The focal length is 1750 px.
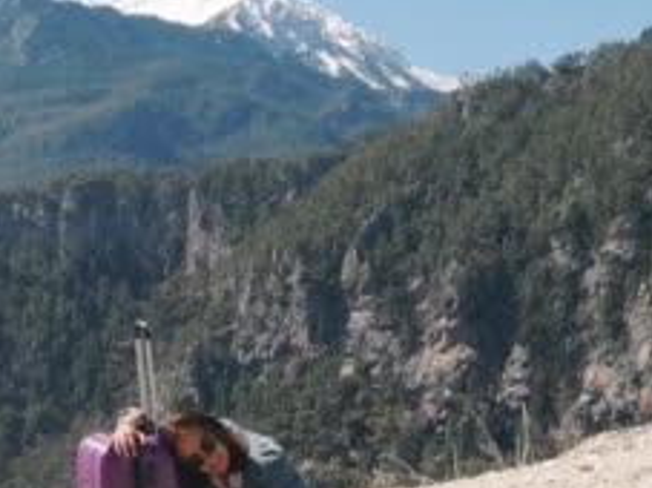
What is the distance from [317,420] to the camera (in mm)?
78575

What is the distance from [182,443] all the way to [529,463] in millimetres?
6113

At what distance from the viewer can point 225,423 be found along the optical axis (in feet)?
21.3

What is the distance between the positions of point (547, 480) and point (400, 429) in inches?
2527

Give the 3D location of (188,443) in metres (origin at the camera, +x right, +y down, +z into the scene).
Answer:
(-0.50, 0.73, 6.35)

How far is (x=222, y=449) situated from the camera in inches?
253

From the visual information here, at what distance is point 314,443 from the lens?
50986 millimetres

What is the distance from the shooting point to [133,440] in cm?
632

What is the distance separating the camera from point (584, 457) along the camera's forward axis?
11374 mm

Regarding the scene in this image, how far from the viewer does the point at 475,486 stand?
10350mm

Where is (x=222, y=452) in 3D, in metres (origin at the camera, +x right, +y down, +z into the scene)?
(-0.38, 0.77, 6.43)

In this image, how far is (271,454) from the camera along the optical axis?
654 centimetres

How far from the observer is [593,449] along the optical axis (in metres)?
12.2

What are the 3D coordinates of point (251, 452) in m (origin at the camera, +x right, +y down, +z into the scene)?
(-0.28, 0.78, 6.53)
